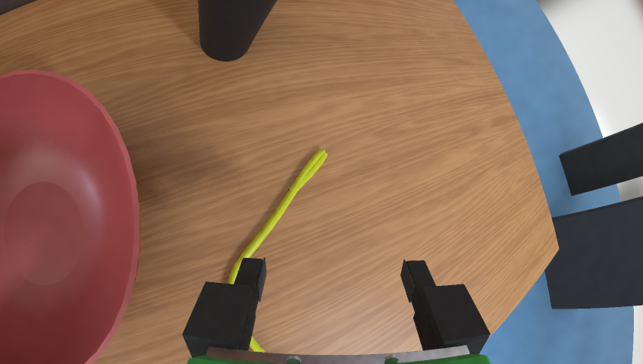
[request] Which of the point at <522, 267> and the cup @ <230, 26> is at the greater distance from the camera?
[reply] the point at <522, 267>
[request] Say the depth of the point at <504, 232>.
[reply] 13.9 in
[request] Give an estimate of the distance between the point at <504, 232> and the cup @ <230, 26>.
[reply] 15.4 in
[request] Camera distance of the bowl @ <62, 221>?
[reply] 6.5 in
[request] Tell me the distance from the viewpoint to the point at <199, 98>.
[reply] 9.3 in
